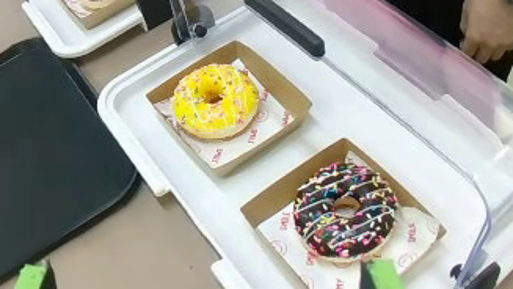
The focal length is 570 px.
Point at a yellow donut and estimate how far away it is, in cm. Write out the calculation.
Location: (214, 104)
Edges: (173, 102), (258, 102)
Size in the image = 258 − 173 = 85 px
Physical size ≈ 9.2 cm
Distance from the camera = focal length × physical size / size in the image = 570 × 9.2 / 85 = 61.7 cm
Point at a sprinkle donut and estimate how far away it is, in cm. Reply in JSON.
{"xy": [347, 204], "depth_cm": 47.7}
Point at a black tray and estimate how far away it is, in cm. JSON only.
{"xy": [16, 165], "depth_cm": 65.8}
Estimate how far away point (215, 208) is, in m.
0.55
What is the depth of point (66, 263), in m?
0.55
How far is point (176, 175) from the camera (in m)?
0.59
